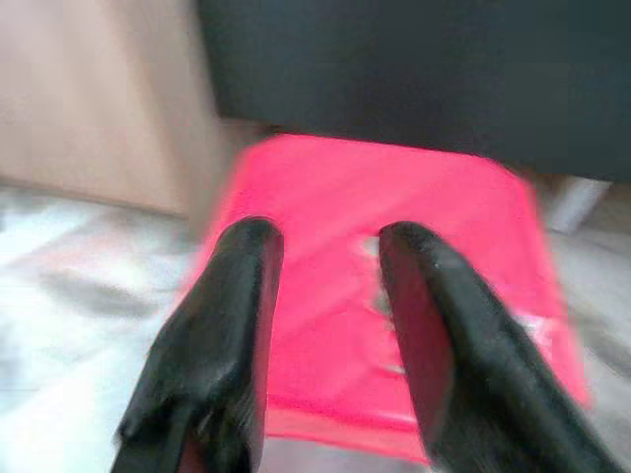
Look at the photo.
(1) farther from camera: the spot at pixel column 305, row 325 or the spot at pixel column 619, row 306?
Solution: the spot at pixel column 619, row 306
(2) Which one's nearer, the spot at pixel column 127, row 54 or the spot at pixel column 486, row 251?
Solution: the spot at pixel column 486, row 251
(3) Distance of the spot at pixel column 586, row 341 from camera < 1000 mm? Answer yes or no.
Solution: yes
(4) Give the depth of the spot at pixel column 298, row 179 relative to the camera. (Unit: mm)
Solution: around 354 mm
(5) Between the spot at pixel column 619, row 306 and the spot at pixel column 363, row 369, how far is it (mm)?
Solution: around 803 mm
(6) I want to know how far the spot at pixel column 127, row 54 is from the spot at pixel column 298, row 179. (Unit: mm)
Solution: around 364 mm
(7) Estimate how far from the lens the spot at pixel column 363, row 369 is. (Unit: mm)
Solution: around 244 mm
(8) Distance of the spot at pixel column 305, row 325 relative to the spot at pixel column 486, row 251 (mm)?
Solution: around 156 mm
